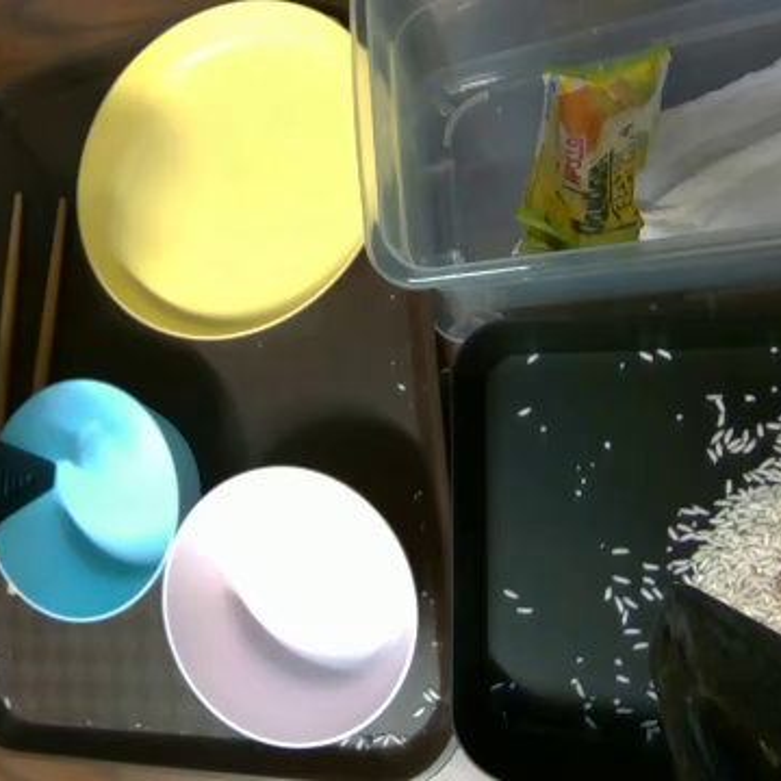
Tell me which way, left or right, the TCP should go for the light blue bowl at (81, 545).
Left
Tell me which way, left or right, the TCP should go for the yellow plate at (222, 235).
Left
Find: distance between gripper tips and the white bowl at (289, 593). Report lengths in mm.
264 mm
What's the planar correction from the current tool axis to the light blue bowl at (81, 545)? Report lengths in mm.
122 mm left / 174 mm down
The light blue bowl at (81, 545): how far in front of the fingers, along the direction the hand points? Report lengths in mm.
250 mm
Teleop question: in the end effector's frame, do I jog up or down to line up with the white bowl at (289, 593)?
Down
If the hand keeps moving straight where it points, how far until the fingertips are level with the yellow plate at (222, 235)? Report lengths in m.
0.314 m
